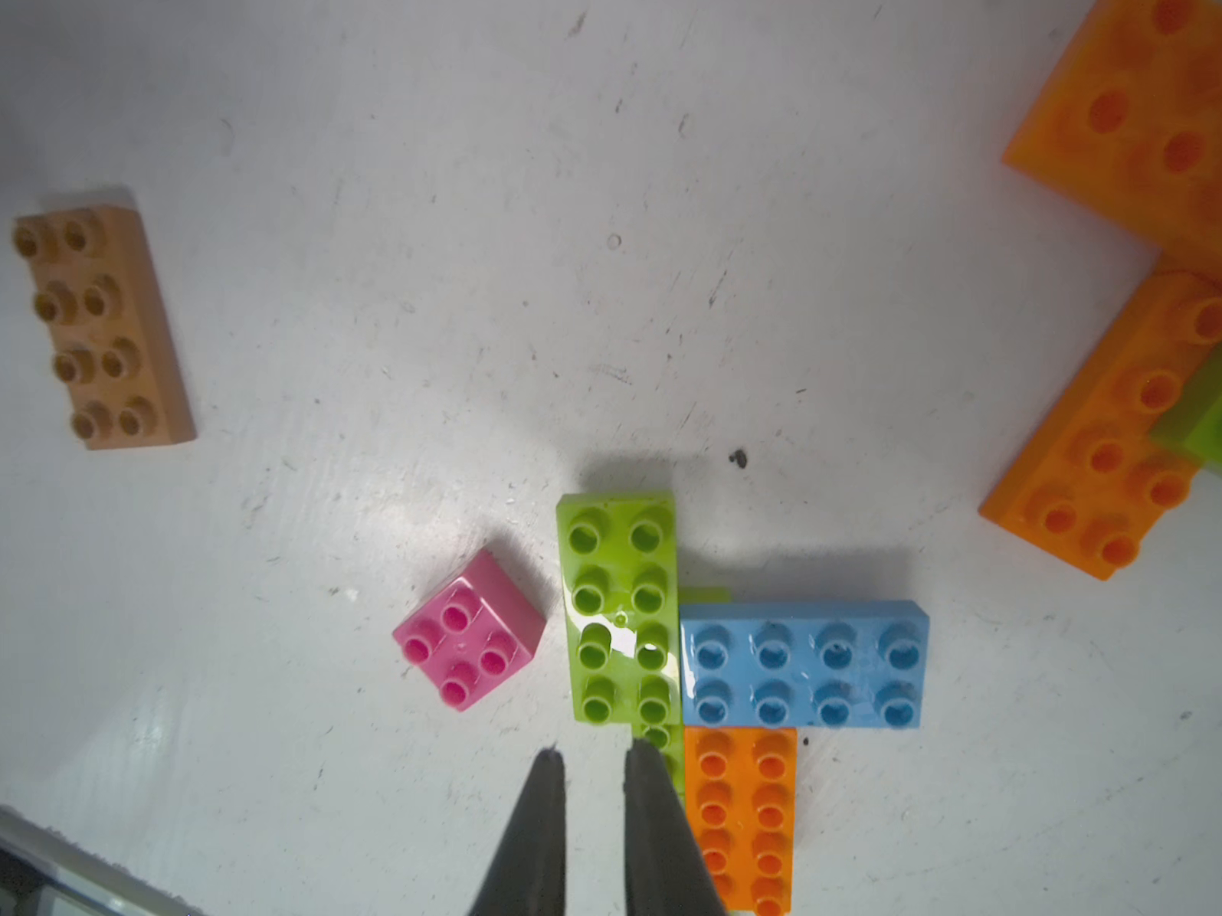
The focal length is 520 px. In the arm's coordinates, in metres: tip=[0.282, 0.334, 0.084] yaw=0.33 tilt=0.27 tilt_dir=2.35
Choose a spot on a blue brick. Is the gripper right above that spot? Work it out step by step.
Blue brick: pixel (802, 665)
Where the gripper would land: (580, 618)
Offset right in the image ≈ 0.060 m
Offset up in the image ≈ -0.009 m
Image right, in the arm's axes = (cos(yaw), sin(yaw)) = (cos(0.33), sin(0.33)) = (0.946, 0.324)
Image up, in the arm's axes = (-sin(yaw), cos(yaw)) = (-0.324, 0.946)
Move = offset right × image right + offset up × image up = 0.060 × (0.946, 0.324) + (-0.009) × (-0.324, 0.946) = (0.060, 0.011) m
Goal = tip + move = (0.282, 0.334) + (0.060, 0.011) = (0.342, 0.345) m
Length of the move = √(0.060² + 0.011²) = 0.061 m
Lined up (within 0.02 m)? 0.061 ≥ 0.02, so no
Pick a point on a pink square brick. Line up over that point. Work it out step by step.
Pink square brick: pixel (469, 631)
Where the gripper would land: (580, 618)
Offset right in the image ≈ -0.033 m
Offset up in the image ≈ -0.006 m
Image right, in the arm's axes = (cos(yaw), sin(yaw)) = (cos(0.33), sin(0.33)) = (0.946, 0.324)
Image up, in the arm's axes = (-sin(yaw), cos(yaw)) = (-0.324, 0.946)
Move = offset right × image right + offset up × image up = -0.033 × (0.946, 0.324) + (-0.006) × (-0.324, 0.946) = (-0.029, -0.016) m
Goal = tip + move = (0.282, 0.334) + (-0.029, -0.016) = (0.253, 0.318) m
Length of the move = √((-0.029)² + (-0.016)²) = 0.033 m
Already lined up (within 0.02 m)? 0.033 ≥ 0.02, so no
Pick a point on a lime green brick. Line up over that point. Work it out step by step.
Lime green brick: pixel (618, 610)
Where the gripper would land: (580, 618)
Offset right in the image ≈ 0.010 m
Offset up in the image ≈ 0.003 m
Image right, in the arm's axes = (cos(yaw), sin(yaw)) = (cos(0.33), sin(0.33)) = (0.946, 0.324)
Image up, in the arm's axes = (-sin(yaw), cos(yaw)) = (-0.324, 0.946)
Move = offset right × image right + offset up × image up = 0.010 × (0.946, 0.324) + 0.003 × (-0.324, 0.946) = (0.008, 0.006) m
Goal = tip + move = (0.282, 0.334) + (0.008, 0.006) = (0.290, 0.340) m
Length of the move = √(0.008² + 0.006²) = 0.010 m
Already lined up (within 0.02 m)? 0.010 < 0.02, so yes
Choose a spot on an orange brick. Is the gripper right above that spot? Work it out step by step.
Orange brick: pixel (741, 809)
Where the gripper would land: (580, 618)
Offset right in the image ≈ 0.049 m
Offset up in the image ≈ -0.060 m
Image right, in the arm's axes = (cos(yaw), sin(yaw)) = (cos(0.33), sin(0.33)) = (0.946, 0.324)
Image up, in the arm's axes = (-sin(yaw), cos(yaw)) = (-0.324, 0.946)
Move = offset right × image right + offset up × image up = 0.049 × (0.946, 0.324) + (-0.060) × (-0.324, 0.946) = (0.066, -0.041) m
Goal = tip + move = (0.282, 0.334) + (0.066, -0.041) = (0.348, 0.293) m
Length of the move = √(0.066² + (-0.041)²) = 0.078 m
Lined up (within 0.02 m)? 0.078 ≥ 0.02, so no
